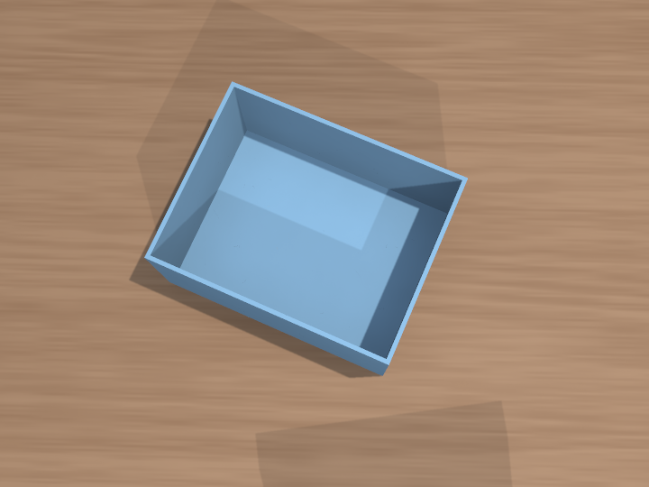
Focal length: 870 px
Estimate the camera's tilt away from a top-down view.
Approximately 13 deg
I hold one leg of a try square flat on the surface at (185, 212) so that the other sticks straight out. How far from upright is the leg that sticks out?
Approximately 90 deg
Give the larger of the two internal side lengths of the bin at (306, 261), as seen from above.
Approximately 0.160 meters
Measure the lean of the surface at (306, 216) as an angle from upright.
Approximately 90 deg
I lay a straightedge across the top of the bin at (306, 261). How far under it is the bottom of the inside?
Approximately 0.080 meters
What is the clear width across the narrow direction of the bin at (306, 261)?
Approximately 0.123 meters
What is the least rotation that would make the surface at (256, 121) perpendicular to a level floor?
Approximately 0 deg
